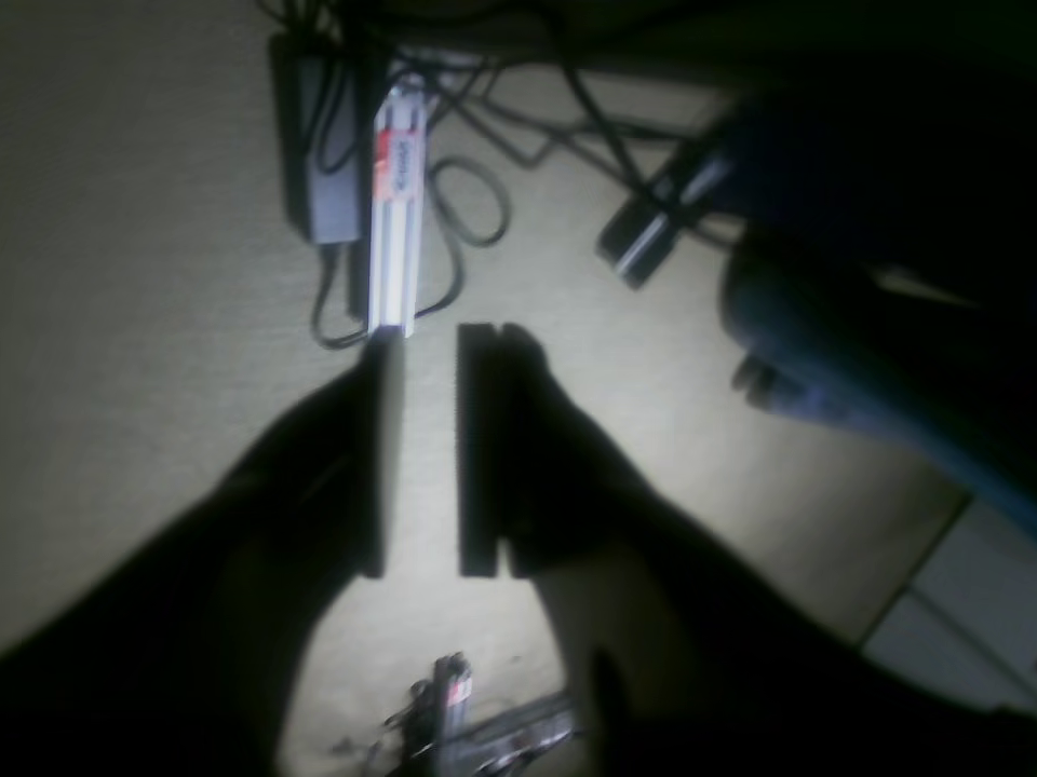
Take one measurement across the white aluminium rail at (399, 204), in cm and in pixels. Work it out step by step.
Real size ≈ 6.4 cm
Opposite edges: (369, 203), (422, 205)
Size in the image = √((422 − 369)² + (205 − 203)²) = 53 px
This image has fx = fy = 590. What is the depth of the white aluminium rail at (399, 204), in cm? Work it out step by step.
Distance = focal length × real size ÷ size in the image = 590 × 6.4 ÷ 53 = 71.2 cm
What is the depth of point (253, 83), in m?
0.61
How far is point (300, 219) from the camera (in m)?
0.68
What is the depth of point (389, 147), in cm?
64.4
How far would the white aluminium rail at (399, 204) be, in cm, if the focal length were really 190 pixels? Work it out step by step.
Distance = focal length × real size ÷ size in the image = 190 × 6.4 ÷ 53 = 22.9 cm
